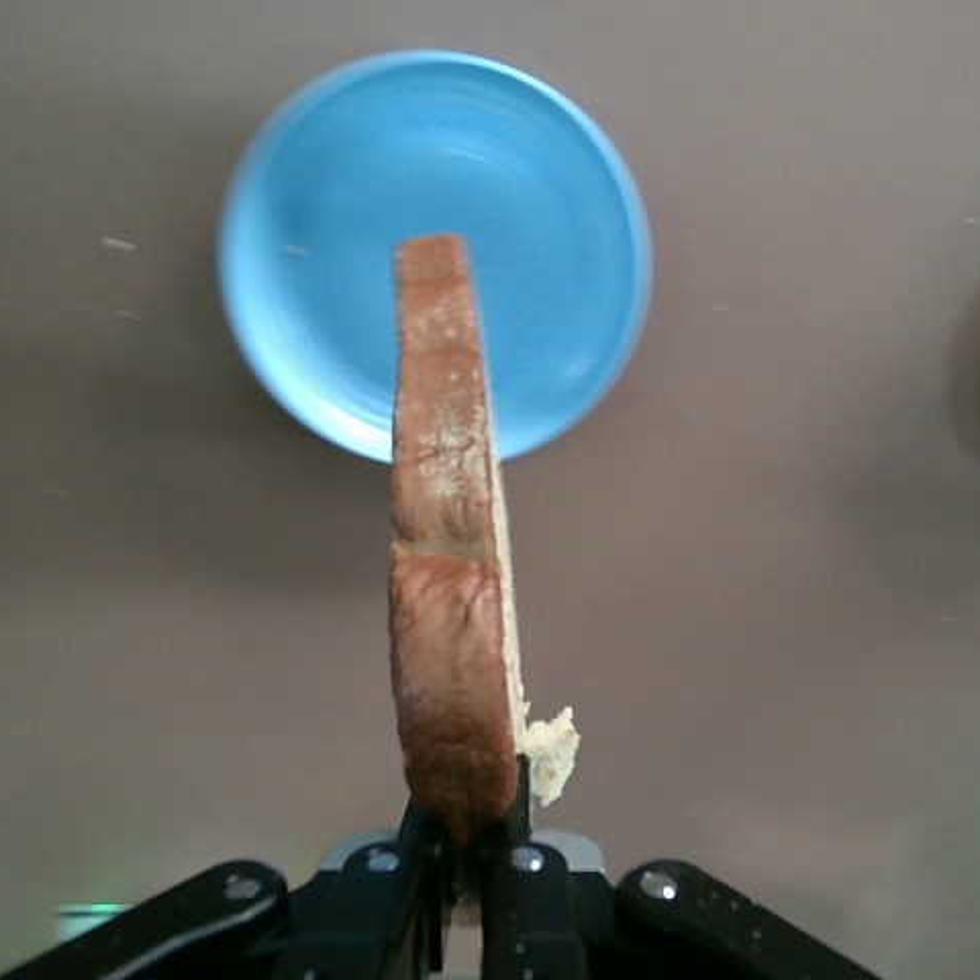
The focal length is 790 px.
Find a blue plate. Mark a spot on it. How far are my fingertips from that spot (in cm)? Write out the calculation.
Where the fingertips would meet: at (473, 797), depth ≈ 16.4 cm
Blue plate: at (409, 143), depth ≈ 36.1 cm
Ahead = object depth - fingertip depth = 36.1 - 16.4 = 19.7 cm
Right of the fingertips ≈ -4.2 cm
Down from the fingertips ≈ -22.5 cm
Distance = √(ahead² + right² + down²) = √(19.7² + (-4.2)² + (-22.5)²) = 30.2 cm
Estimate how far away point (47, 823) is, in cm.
55.0
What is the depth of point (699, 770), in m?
0.641
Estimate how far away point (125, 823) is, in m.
0.563
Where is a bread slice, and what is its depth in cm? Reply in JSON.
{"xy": [460, 695], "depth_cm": 11.1}
